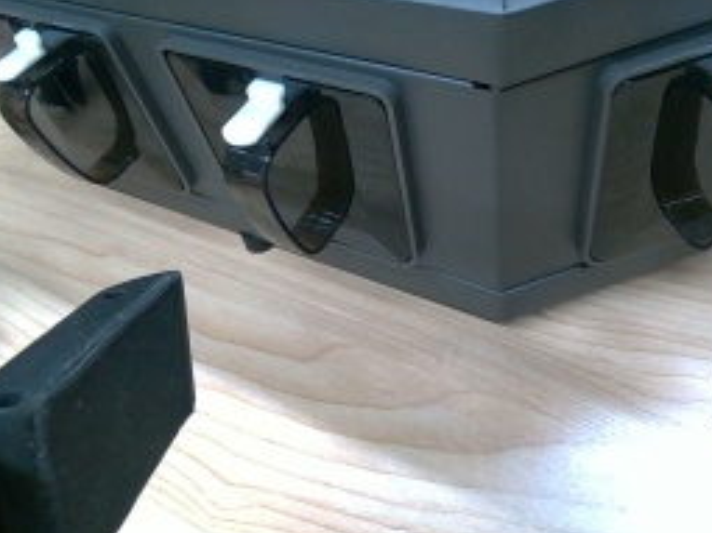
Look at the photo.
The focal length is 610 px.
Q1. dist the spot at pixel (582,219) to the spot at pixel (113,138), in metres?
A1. 0.186

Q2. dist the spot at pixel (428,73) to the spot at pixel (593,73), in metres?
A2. 0.042

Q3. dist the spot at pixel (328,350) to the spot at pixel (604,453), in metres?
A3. 0.111

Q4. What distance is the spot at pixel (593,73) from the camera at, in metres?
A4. 0.148

